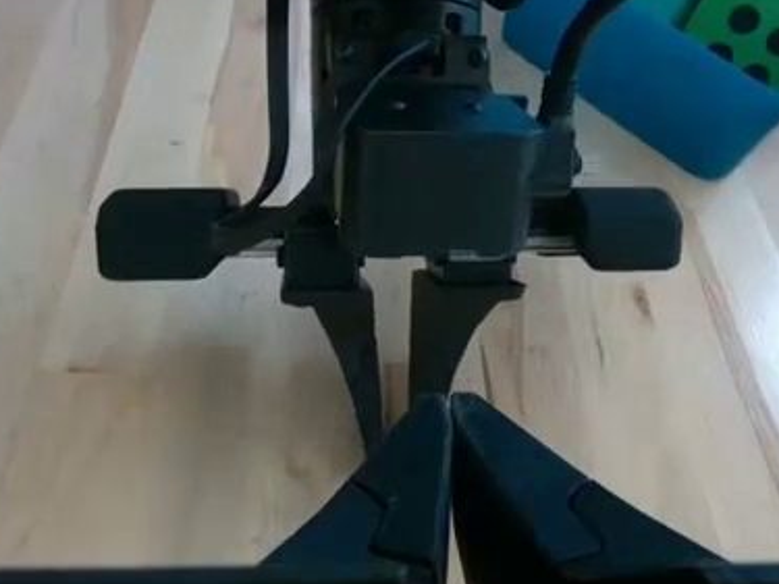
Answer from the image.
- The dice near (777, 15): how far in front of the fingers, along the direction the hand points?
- 32 centimetres.
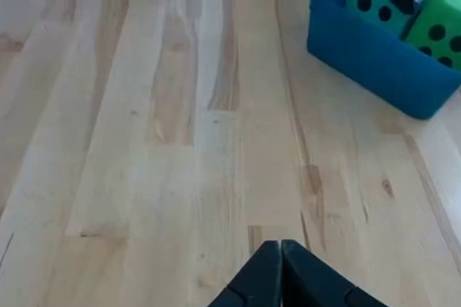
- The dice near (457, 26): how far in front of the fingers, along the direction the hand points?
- 32 centimetres.
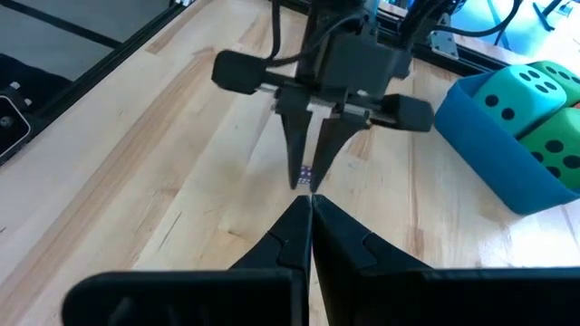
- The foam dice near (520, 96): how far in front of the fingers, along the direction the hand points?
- 30 centimetres.
